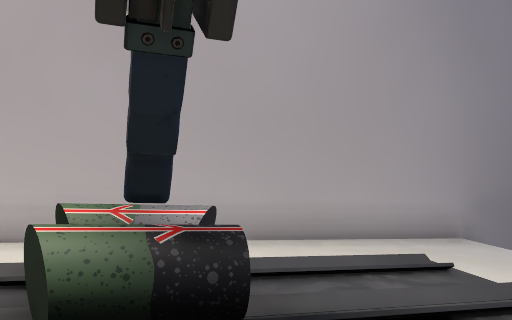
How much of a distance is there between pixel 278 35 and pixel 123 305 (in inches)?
13.04

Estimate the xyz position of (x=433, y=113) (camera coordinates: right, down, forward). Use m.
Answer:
(0.202, -0.053, 0.483)

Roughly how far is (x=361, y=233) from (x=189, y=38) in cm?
34.8

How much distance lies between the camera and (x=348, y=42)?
17.70 inches

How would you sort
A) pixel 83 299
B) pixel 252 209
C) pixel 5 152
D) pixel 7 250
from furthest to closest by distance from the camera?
pixel 252 209 > pixel 5 152 > pixel 7 250 > pixel 83 299

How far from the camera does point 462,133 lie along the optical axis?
19.50 inches

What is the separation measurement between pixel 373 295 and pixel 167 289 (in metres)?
0.117

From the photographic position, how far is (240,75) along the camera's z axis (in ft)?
1.359

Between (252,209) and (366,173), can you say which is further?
(366,173)

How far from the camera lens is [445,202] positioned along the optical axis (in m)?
0.489

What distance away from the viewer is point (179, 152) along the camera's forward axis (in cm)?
39.7

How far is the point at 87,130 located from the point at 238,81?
0.146 m

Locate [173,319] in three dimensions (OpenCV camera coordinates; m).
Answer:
(-0.032, 0.062, 0.165)

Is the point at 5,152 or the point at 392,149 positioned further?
the point at 392,149

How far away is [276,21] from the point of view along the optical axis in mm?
425

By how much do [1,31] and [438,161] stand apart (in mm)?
453

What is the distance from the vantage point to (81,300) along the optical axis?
151 mm

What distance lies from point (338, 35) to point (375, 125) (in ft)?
0.340

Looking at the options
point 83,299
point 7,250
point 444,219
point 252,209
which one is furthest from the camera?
point 444,219

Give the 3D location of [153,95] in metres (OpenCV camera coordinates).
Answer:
(-0.041, -0.026, 0.171)

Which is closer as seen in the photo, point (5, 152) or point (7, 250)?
point (7, 250)

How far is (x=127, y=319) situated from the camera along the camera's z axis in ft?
0.521

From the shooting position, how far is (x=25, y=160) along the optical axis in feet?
1.175
